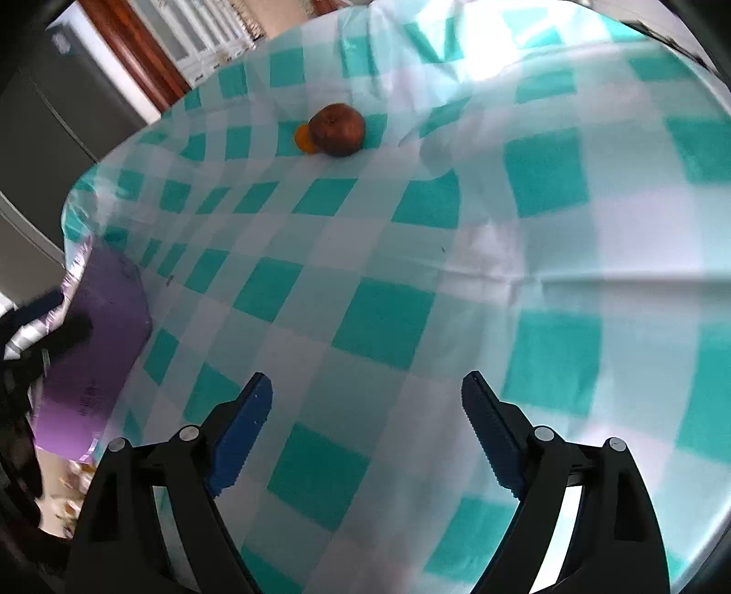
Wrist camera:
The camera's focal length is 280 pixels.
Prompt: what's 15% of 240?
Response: 15% of 240 is 36.

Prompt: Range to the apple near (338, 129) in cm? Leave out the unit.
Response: 25

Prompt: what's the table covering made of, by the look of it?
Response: It looks like thin, shiny plastic or vinyl, with wrinkles that catch the light.

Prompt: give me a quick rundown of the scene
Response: An open two-finger gripper with dark blue pads is over a table with a teal and white checked cover. A round reddish-brown item sits near the far edge with a smaller orange one partly behind it. There's a purple box off to the left, and the middle of the table is clear.

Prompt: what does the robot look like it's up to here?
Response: It looks like the open gripper is over the table, possibly getting ready to pick something up, though the exact task isn't clear.

